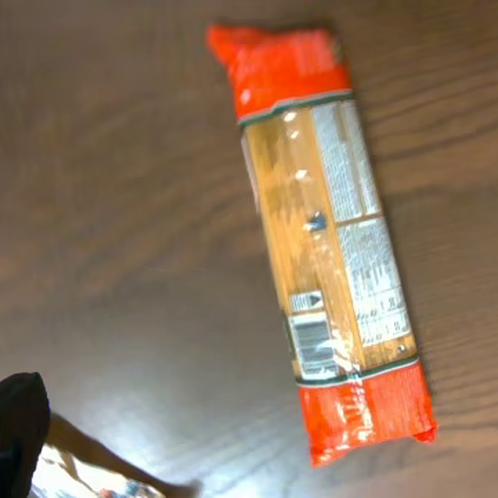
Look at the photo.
Q: Is the red packet @ (327, 235) small enough across to fit between gripper fingers set to 4 centimetres?
A: no
Q: Does the red-ended packet @ (327, 263) have a width smaller than 4.4 centimetres?
A: no
Q: Would moving the red-ended packet @ (327, 263) left or right bring it to the horizontal centre of the image?
A: left
